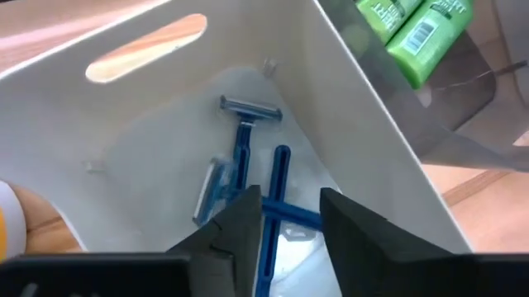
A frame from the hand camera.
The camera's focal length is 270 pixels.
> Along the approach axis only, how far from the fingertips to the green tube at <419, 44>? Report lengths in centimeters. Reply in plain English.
Measured along the approach axis, the fingertips are short of the green tube at <419, 44> by 9 cm.
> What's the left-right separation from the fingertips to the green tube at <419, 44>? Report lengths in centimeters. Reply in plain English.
The lateral offset of the green tube at <419, 44> from the gripper fingertips is 9 cm right.
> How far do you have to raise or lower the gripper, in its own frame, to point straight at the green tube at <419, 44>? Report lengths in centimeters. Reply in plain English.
The end-effector-frame vertical offset from the gripper line to the green tube at <419, 44> comes out to 6 cm up.
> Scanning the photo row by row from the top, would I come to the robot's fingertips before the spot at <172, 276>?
Yes.
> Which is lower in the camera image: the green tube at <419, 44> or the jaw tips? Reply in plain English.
The jaw tips are lower in the camera image.
